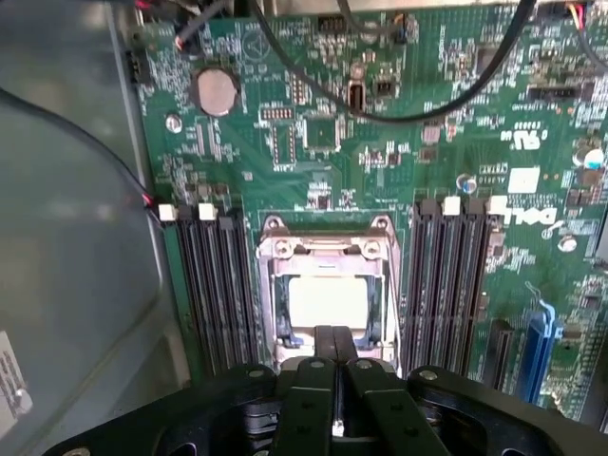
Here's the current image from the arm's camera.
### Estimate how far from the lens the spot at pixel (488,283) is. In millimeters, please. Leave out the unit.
202

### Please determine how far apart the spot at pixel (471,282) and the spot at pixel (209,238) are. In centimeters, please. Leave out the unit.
14.3

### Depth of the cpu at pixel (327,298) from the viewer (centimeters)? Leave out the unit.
20.5

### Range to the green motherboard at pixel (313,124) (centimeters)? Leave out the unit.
18.0

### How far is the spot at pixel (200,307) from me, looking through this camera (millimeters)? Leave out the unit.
221

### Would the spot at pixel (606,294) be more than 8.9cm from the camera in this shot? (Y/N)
Y.

